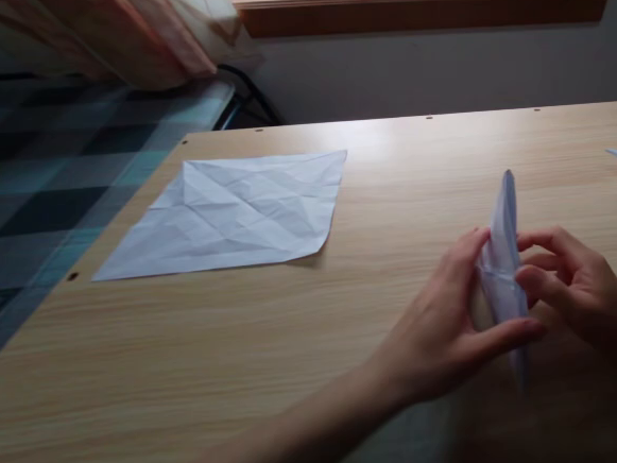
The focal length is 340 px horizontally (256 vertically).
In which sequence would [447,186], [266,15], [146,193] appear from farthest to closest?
[266,15]
[146,193]
[447,186]

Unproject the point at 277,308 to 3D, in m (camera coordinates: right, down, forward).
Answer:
(-0.018, 0.084, 0.361)

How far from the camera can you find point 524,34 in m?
0.70

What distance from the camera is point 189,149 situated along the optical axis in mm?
579

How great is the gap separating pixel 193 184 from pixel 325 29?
687 mm

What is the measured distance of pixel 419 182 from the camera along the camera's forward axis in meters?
0.41

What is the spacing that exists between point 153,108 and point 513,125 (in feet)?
2.57

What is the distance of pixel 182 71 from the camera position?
87.5 cm

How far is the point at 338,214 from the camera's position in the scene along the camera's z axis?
422 mm

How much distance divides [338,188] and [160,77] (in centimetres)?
66.6

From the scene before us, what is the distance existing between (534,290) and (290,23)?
38.93 inches

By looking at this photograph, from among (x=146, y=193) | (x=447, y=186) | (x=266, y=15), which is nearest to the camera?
(x=447, y=186)

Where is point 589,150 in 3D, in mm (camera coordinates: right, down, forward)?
(351, -130, 343)

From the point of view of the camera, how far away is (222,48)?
92.1 cm

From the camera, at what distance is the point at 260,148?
0.54 m

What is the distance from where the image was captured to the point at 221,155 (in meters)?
0.55

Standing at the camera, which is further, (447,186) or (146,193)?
(146,193)

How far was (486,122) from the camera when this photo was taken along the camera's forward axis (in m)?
0.44

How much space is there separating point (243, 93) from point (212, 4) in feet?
0.86

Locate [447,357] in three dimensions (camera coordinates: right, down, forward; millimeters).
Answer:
(82, 105, 221)

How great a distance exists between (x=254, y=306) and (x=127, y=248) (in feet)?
0.58
